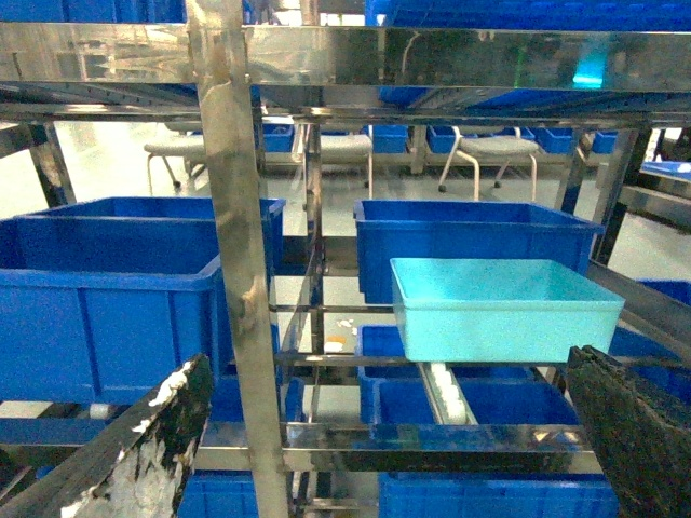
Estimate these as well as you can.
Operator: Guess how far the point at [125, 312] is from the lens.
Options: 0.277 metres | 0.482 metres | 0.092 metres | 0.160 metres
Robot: 0.482 metres
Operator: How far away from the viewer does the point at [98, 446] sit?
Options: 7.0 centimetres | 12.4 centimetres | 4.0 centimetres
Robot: 7.0 centimetres
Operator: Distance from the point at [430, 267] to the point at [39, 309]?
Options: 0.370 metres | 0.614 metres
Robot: 0.614 metres
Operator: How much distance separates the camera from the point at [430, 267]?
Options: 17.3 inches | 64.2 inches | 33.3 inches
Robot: 33.3 inches
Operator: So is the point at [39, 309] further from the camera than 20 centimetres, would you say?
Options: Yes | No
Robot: Yes
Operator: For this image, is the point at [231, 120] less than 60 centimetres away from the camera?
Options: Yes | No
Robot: Yes
